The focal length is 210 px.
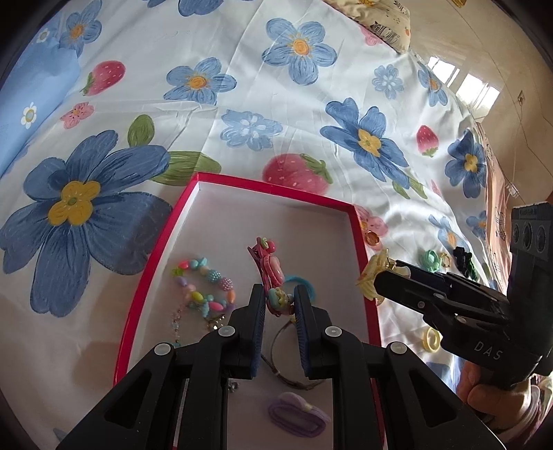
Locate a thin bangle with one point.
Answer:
[277,350]

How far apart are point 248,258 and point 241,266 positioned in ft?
0.04

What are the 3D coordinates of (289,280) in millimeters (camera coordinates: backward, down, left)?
(-214, 44, -10)

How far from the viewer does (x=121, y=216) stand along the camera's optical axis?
18.6 cm

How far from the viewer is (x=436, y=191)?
21.82 inches

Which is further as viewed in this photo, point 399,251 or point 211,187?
point 399,251

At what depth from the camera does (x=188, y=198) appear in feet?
0.76

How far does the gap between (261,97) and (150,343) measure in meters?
0.46

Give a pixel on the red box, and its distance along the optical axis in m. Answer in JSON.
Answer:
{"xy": [359, 263], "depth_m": 0.231}

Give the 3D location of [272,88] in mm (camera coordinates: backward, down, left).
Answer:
(-383, -322, 17)

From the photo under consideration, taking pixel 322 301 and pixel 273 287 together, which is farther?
pixel 322 301

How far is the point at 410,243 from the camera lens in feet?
1.04

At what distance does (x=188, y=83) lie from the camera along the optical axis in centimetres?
31.3

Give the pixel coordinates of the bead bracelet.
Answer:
[207, 287]

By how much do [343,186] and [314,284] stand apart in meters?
0.19

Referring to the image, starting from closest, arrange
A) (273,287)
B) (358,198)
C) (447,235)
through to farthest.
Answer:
(273,287), (358,198), (447,235)

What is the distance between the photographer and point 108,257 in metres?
0.16

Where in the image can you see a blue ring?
(304, 282)

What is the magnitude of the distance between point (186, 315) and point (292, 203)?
187 millimetres

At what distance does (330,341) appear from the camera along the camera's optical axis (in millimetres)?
74

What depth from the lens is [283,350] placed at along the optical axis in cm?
16.9
